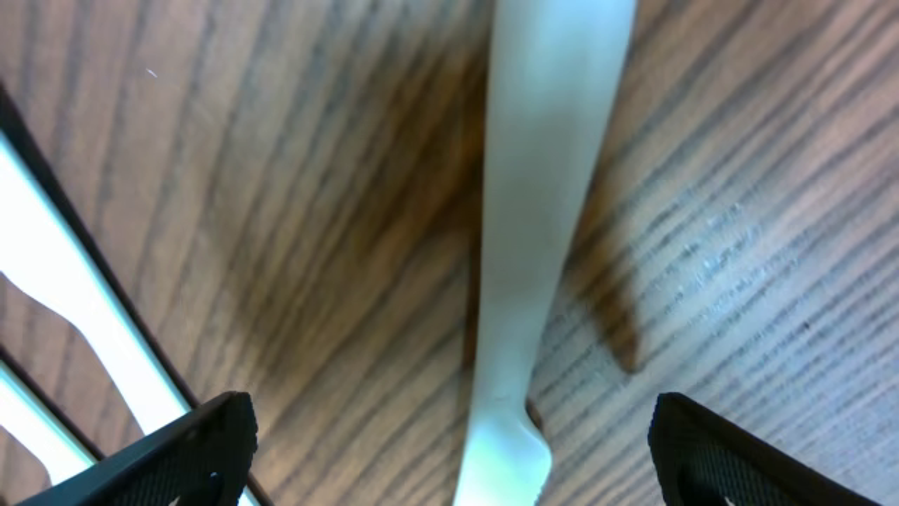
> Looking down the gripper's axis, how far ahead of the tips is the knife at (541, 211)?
15 millimetres.
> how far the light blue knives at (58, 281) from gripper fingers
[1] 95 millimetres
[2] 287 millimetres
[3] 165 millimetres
1
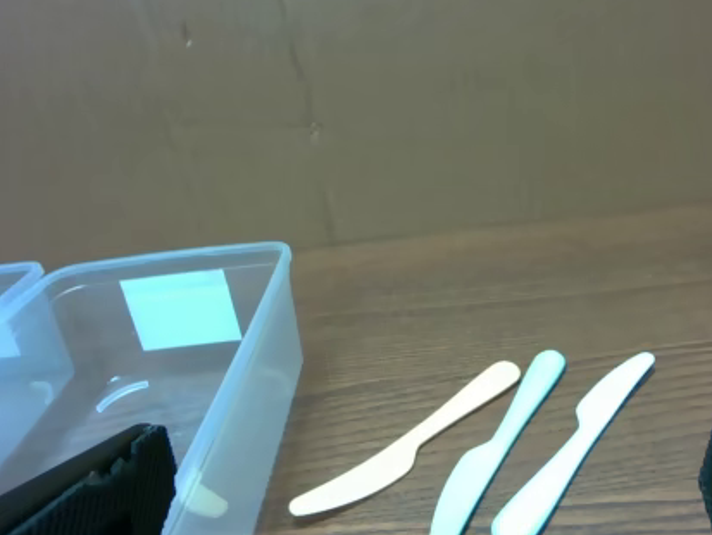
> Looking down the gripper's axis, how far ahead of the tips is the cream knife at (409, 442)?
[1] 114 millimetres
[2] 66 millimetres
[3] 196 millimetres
3
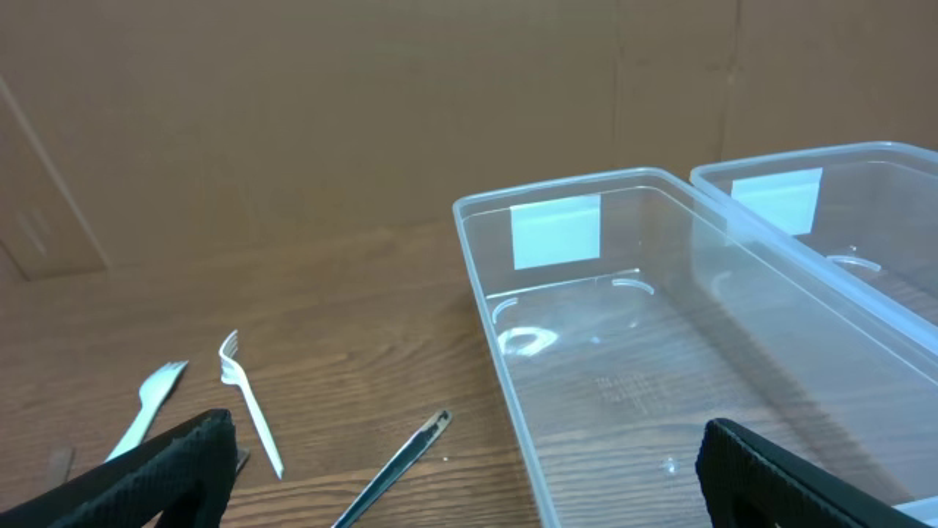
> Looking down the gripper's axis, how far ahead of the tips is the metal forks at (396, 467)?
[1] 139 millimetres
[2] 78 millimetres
1
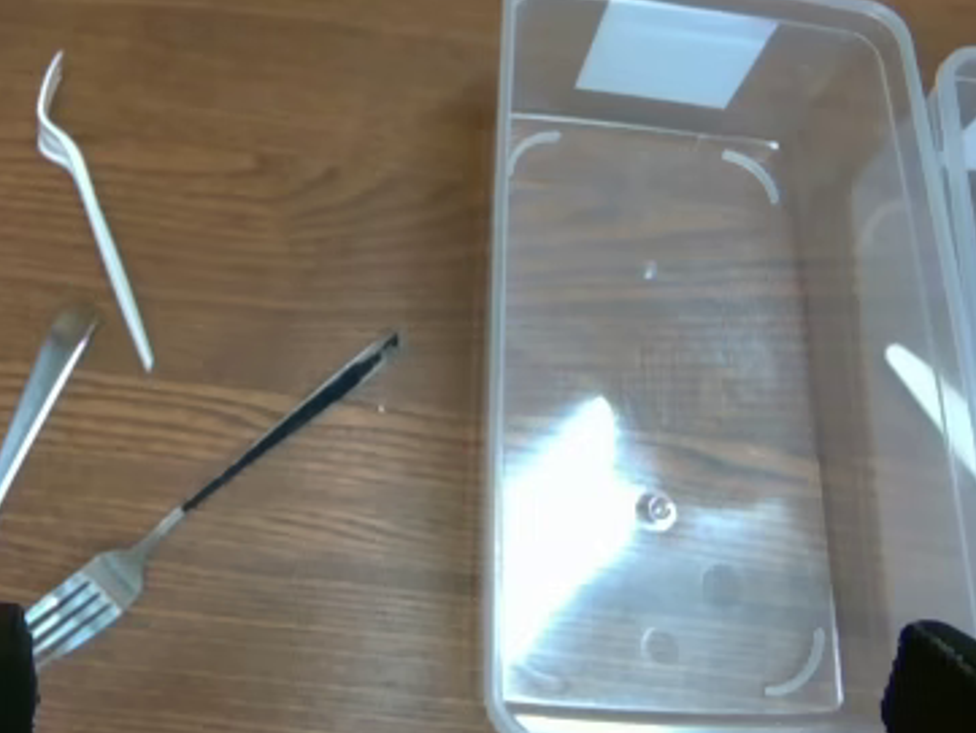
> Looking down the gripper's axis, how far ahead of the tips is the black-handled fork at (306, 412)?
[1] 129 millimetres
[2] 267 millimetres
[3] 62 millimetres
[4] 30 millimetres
2
